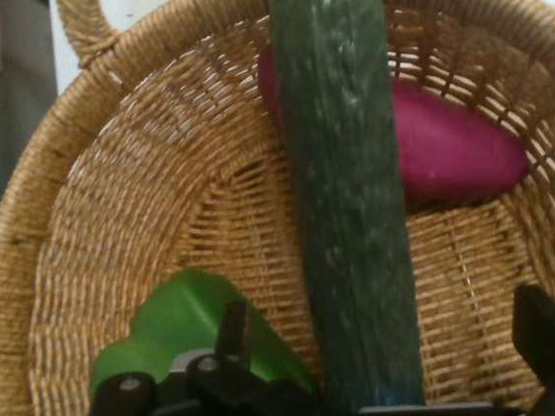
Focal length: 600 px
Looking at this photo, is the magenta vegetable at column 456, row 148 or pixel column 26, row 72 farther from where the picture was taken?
Pixel column 26, row 72.
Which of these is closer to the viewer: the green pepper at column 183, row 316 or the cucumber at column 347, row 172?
The cucumber.
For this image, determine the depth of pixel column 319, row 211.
19.2 cm.
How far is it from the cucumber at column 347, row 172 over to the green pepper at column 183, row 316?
8.1 cm.
